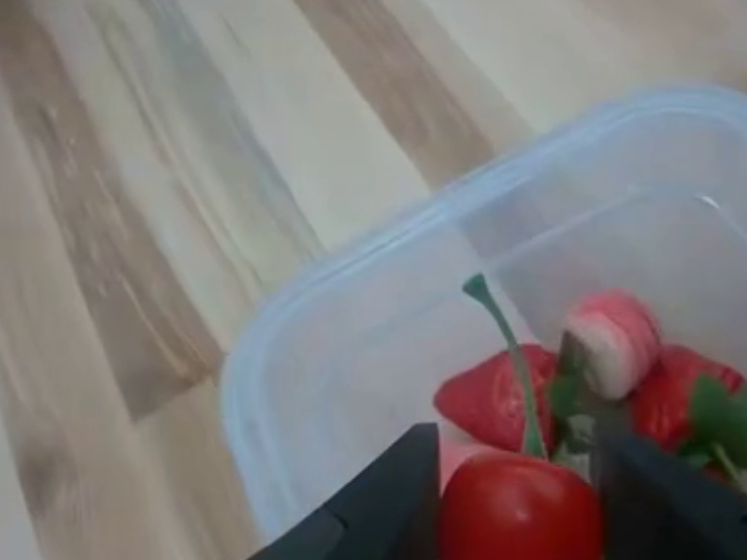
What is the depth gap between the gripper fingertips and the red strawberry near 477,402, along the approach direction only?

Close to 62 mm.

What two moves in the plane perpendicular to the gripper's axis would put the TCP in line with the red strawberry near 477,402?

Shift 5 mm to the left and 22 mm down.

